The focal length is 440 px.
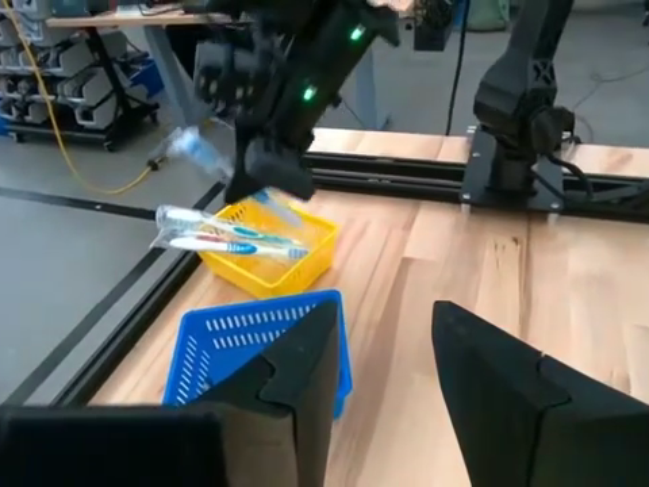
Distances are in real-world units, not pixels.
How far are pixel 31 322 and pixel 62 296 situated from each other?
0.475 feet

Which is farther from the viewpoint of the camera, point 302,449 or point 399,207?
point 399,207

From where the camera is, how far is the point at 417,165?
2.068 ft

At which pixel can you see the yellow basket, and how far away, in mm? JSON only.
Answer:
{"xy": [273, 265], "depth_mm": 499}

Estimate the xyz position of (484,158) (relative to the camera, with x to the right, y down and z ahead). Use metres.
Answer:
(0.225, -0.118, 0.602)

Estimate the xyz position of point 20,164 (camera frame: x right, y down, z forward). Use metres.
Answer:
(-1.923, -0.502, 2.873)

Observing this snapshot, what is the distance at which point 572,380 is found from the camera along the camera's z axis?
0.205ft

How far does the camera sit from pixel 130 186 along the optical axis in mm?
2481

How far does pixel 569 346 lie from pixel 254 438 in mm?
429

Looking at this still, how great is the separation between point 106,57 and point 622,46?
3.459m

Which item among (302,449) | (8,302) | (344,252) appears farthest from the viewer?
(8,302)

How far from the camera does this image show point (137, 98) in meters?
2.995

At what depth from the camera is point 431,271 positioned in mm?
494

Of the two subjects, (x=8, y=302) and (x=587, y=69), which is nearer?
(x=8, y=302)

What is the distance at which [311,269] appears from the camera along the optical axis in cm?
48.7

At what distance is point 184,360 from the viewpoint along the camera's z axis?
0.395 m

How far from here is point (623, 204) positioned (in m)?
0.498

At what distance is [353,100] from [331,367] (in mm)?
2760
